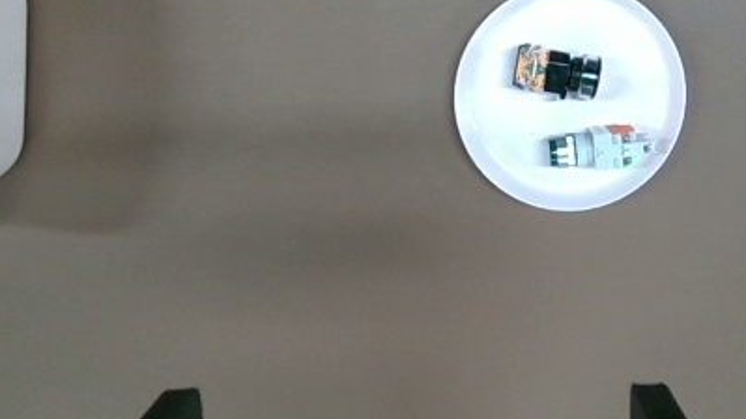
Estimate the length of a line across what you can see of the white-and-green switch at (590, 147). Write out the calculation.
Physical size ≈ 8.3 cm
Opposite edges: (548, 147), (655, 147)
Size in the image = 655 - 548 = 107 px
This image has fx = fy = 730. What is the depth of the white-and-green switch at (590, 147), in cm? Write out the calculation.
Depth = focal length × physical size / size in the image = 730 × 8.3 / 107 = 56.6 cm
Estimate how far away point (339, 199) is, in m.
0.618
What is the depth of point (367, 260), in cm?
62.6
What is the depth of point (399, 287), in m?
0.629
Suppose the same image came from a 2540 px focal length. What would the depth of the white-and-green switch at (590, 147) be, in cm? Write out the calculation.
Depth = focal length × physical size / size in the image = 2540 × 8.3 / 107 = 197.0 cm
